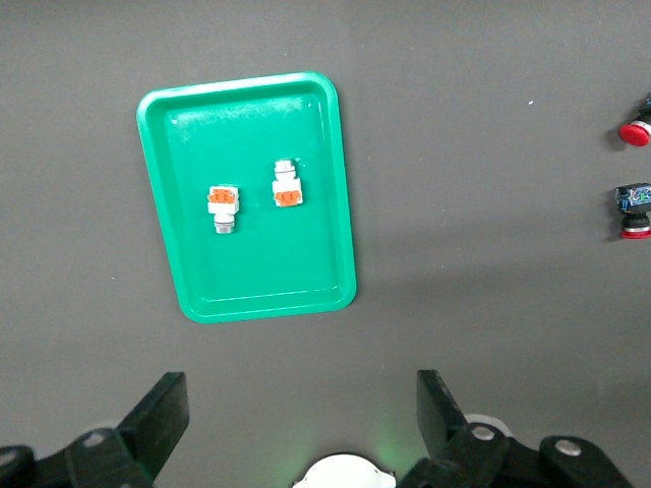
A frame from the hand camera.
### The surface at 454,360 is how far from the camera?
The surface at 454,360 sits about 64.2 cm away.

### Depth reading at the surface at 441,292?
60.9 cm.

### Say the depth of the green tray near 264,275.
59.8 cm or so.

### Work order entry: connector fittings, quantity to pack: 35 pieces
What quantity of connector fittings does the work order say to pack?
35 pieces

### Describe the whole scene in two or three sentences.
A green tray with rounded corners sits on a plain grey surface, holding small white parts with orange sections. Dark parts with red ends lie at the right edge of the view. Black gripper fingers and a white rounded piece show along the bottom.

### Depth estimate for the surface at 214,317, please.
Close to 58.9 cm.

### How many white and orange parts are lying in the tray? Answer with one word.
Two

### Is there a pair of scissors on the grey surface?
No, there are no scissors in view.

